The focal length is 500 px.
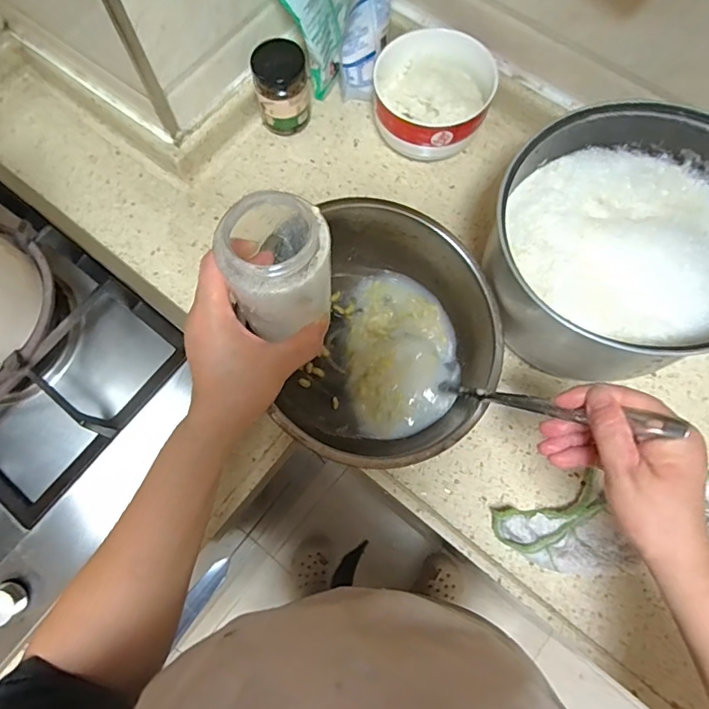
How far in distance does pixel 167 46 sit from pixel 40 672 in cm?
52.8

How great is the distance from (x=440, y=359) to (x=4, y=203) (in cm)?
54.5

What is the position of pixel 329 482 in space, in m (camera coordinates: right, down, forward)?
(-0.066, 0.319, 1.250)

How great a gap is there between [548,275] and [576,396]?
0.137m

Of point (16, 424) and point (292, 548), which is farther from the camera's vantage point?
point (292, 548)

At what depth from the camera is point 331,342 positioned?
20.22 inches

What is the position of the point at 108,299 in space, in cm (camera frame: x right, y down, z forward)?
(-27.3, -6.0, 54.1)

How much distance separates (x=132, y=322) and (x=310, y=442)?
0.912 feet

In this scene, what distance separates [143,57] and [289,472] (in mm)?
886

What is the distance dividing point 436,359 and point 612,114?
10.26 inches

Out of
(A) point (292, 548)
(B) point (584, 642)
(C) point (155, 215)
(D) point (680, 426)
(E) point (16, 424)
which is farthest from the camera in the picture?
(A) point (292, 548)

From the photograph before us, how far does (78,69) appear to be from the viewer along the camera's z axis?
0.589m

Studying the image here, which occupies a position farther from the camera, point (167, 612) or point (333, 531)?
point (333, 531)

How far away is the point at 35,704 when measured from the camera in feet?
0.860

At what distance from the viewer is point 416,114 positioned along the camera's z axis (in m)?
0.595

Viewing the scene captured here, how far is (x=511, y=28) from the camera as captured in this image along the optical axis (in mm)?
571

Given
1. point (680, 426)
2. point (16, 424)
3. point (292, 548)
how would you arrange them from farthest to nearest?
point (292, 548), point (16, 424), point (680, 426)

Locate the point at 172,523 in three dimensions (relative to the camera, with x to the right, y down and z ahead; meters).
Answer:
(-0.122, 0.112, 0.326)

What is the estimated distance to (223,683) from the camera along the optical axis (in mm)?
253

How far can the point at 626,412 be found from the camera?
0.339m

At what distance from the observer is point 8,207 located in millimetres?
587

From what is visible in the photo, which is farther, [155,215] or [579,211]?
[155,215]

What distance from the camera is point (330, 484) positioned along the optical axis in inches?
49.69
